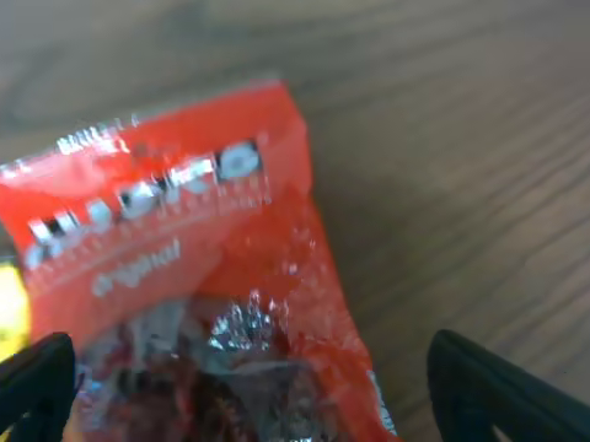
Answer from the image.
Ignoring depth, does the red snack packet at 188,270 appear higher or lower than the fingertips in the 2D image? higher
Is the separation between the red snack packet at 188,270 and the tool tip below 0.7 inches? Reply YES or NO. NO
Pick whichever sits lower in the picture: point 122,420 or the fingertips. point 122,420
